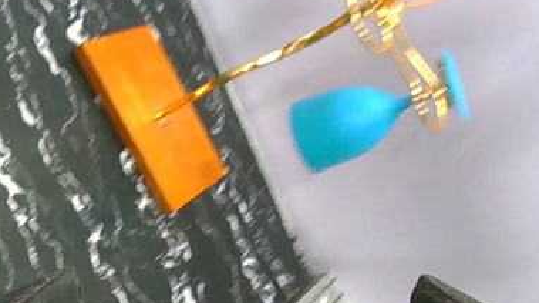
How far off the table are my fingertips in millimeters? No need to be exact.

374 mm

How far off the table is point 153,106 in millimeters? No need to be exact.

22 mm

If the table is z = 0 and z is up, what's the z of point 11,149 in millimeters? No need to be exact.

0 mm

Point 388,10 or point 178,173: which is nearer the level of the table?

point 178,173

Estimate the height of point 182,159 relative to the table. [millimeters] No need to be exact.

21 mm

